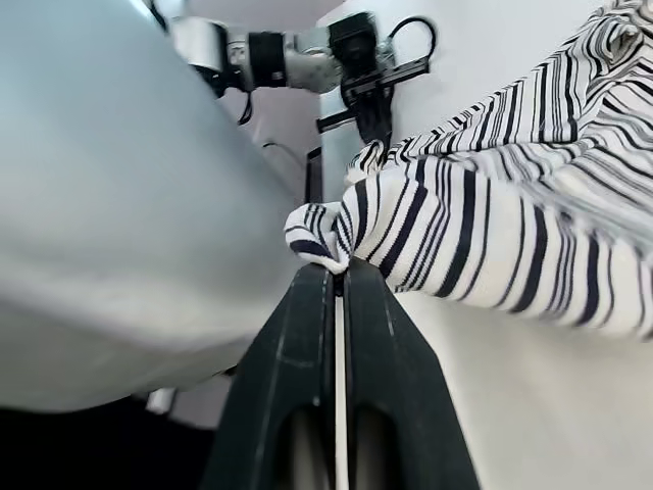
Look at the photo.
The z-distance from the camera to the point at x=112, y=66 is 208 millimeters.
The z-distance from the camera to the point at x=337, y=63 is 372 millimeters.
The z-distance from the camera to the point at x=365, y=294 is 71 millimeters.
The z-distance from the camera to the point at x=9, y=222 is 151 millimeters.
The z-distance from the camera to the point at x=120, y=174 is 189 millimeters.
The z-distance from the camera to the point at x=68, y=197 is 169 millimeters.
